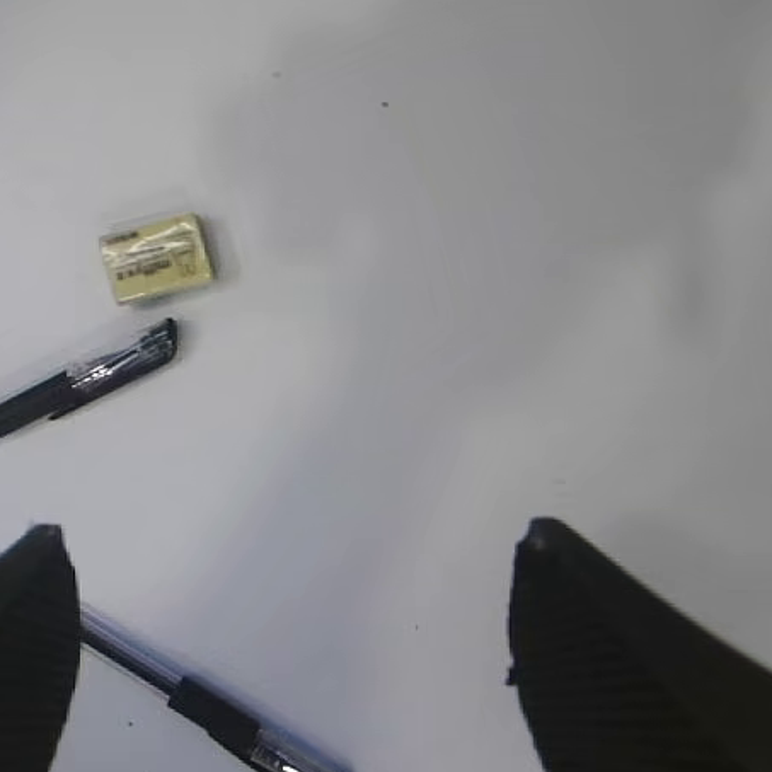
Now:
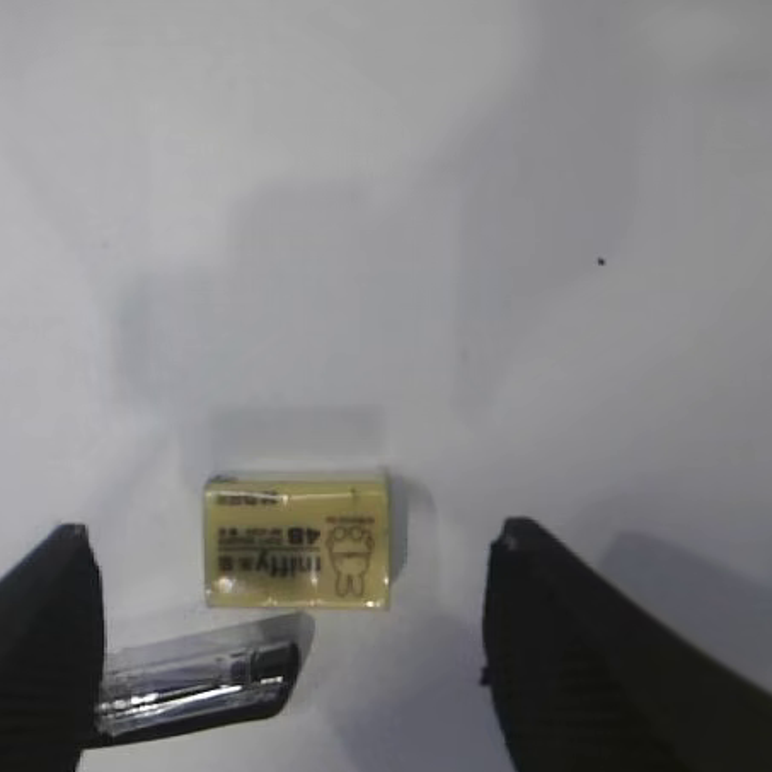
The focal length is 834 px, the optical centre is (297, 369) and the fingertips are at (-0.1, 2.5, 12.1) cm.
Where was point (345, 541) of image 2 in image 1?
[179, 246]
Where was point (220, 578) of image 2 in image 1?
[119, 285]
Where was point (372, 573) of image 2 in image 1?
[198, 260]
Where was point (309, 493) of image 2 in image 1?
[154, 228]
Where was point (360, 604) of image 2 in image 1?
[195, 277]
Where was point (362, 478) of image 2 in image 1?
[180, 214]
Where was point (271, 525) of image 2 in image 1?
[139, 249]
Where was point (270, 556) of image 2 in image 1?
[142, 265]
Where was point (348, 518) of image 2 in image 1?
[177, 233]
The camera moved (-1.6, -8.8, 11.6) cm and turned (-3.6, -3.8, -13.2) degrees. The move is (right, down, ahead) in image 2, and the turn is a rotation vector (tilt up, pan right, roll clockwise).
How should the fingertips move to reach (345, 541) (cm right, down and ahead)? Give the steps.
Match in image 1: (179, 246)
Lens distortion: small
With the camera's turn undone = (179, 246) rotated by (3.6, 3.8, 13.2) degrees = (271, 176)
Parallax in y = 176 - 541 = -365 px
Pixels from centre = 176 - 369 = -193 px
Depth = (focal length * move down - pixels from centre * move ahead) / parallax = (834 * (-8.8) - (-193) * 11.6) / (-365) = (-7339.2 - (-2238.8)) / (-365) = -5100.4 / (-365) = 14.0 cm
Right of the camera = (x - centre x) * depth / focal length = (345 - 297) * 14.0 / 834 = 0.8 cm
Down from the camera = (y - centre y) * depth / focal length = (541 - 369) * 14.0 / 834 = 2.9 cm
Offset = (right, down, depth) - fingertips = (0.8, 2.9, 14.0) - (-0.1, 2.5, 12.1) = (0.9, 0.4, 1.9) cm
Between the fingers? no
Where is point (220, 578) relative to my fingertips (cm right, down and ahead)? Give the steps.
Match in image 1: (119, 285)
Lens distortion: small
With the camera's turn undone = (119, 285) rotated by (3.6, 3.8, 13.2) degrees = (204, 201)
Parallax in y = 201 - 578 = -377 px
Pixels from centre = 201 - 369 = -168 px
Depth = (focal length * move down - pixels from centre * move ahead) / parallax = (834 * (-8.8) - (-168) * 11.6) / (-377) = (-7339.2 - (-1948.8)) / (-377) = -5390.4 / (-377) = 14.3 cm
Right of the camera = (x - centre x) * depth / focal length = (220 - 297) * 14.3 / 834 = -1.3 cm
Down from the camera = (y - centre y) * depth / focal length = (578 - 369) * 14.3 / 834 = 3.6 cm
Offset = (right, down, depth) - fingertips = (-1.3, 3.6, 14.3) - (-0.1, 2.5, 12.1) = (-1.2, 1.1, 2.2) cm
Between the fingers? no
